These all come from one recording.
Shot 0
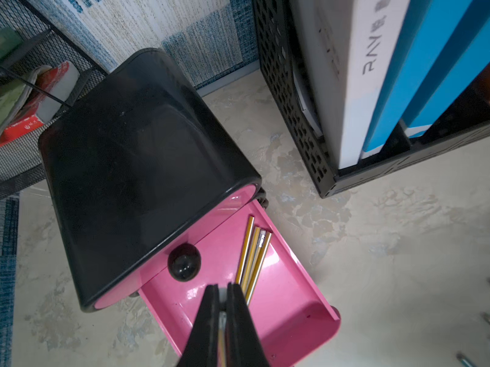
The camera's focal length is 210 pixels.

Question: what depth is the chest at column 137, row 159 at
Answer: 180 mm.

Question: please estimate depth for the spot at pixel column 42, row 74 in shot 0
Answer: 278 mm.

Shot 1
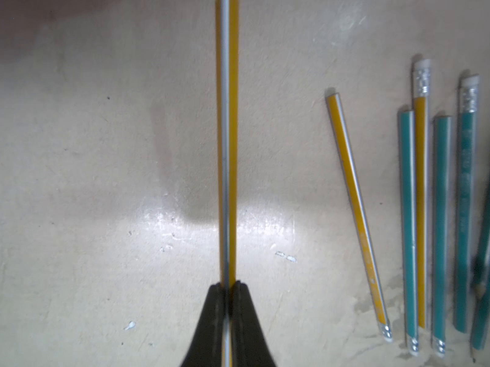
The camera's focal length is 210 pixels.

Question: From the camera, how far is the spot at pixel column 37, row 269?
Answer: 129 mm.

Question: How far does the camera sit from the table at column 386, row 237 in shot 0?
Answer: 295 mm.

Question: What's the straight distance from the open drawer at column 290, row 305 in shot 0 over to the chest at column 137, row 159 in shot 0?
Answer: 237 mm.

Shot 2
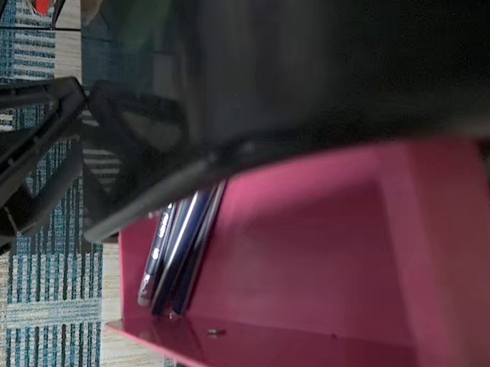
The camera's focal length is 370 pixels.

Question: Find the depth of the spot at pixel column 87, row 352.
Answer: 565 mm.

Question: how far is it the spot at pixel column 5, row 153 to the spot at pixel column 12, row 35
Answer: 458 mm.

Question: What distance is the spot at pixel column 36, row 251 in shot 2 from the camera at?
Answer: 520 mm.

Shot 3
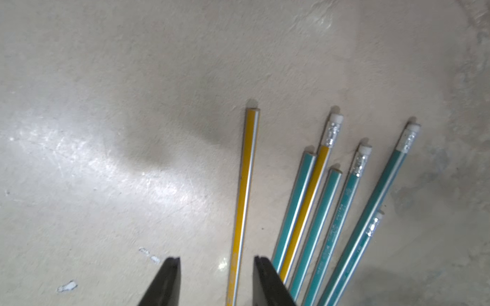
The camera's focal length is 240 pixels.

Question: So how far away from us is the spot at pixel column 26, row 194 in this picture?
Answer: 105 mm.

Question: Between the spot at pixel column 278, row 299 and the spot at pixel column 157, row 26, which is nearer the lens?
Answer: The spot at pixel column 278, row 299.

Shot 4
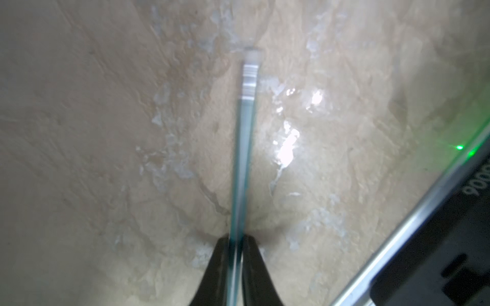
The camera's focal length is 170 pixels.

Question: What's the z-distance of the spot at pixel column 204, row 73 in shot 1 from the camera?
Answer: 112 mm.

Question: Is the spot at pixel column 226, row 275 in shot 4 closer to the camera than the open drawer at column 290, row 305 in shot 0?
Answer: Yes.

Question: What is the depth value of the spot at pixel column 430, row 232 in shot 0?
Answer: 290 mm.

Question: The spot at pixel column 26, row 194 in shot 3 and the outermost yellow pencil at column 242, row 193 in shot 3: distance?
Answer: 111 mm.

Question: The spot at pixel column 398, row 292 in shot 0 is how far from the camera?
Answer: 279 mm.

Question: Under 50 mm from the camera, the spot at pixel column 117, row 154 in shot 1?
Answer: No.

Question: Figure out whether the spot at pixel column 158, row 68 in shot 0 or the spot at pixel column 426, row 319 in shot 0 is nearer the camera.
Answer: The spot at pixel column 158, row 68 in shot 0.

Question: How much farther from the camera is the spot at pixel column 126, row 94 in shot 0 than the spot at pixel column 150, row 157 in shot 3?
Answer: 82 mm.

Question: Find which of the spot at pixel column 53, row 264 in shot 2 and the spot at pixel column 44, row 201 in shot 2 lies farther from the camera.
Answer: The spot at pixel column 53, row 264 in shot 2.

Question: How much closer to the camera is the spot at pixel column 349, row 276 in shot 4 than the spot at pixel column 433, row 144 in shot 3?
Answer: 87 mm.

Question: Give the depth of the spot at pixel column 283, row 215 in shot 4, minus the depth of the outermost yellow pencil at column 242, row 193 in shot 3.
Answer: -59 mm.

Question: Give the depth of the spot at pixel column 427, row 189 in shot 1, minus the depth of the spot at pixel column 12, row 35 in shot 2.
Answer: -347 mm.

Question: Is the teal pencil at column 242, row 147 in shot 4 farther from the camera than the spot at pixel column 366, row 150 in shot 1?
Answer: No.

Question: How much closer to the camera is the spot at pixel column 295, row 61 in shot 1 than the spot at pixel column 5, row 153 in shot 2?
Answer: 38 mm.

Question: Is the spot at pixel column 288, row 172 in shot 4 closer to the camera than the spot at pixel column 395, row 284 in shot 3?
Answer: Yes.

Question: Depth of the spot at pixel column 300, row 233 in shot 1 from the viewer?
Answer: 145 mm.

